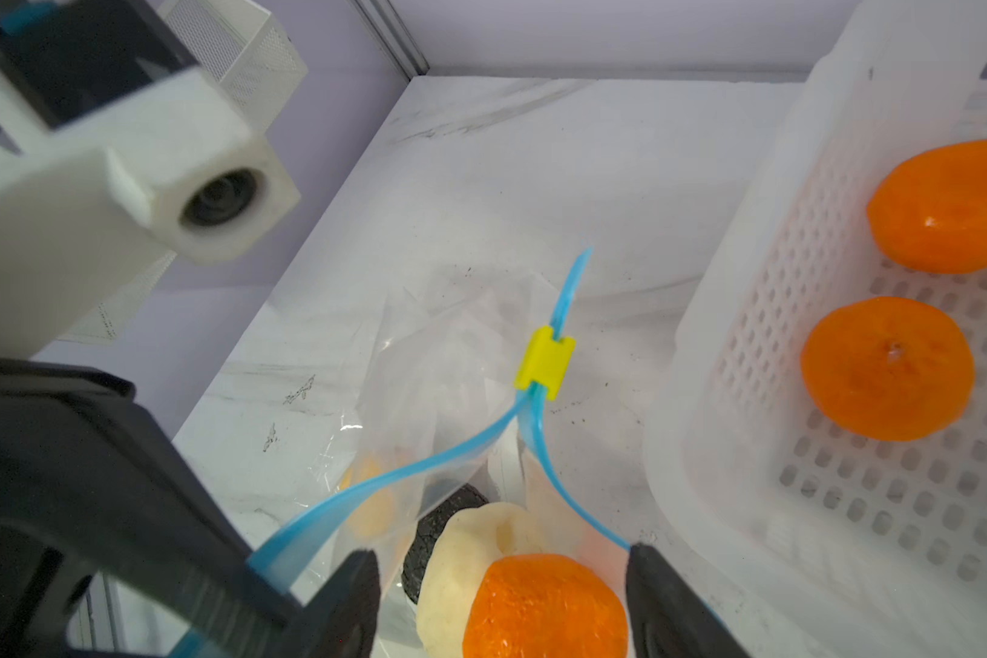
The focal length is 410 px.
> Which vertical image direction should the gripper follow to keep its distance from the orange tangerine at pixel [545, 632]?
up
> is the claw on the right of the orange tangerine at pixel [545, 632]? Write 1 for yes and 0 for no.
0
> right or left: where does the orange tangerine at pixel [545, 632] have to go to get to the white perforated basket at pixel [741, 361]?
right
